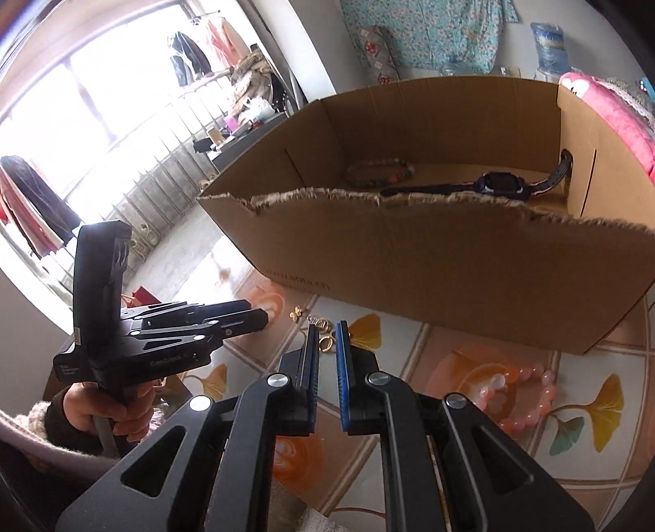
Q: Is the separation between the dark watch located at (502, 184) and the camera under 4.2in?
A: no
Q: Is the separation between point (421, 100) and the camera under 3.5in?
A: no
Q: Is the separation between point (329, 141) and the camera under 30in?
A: yes
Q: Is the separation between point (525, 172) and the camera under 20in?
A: yes
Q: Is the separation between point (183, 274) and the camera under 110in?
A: yes
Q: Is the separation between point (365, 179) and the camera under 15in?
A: yes
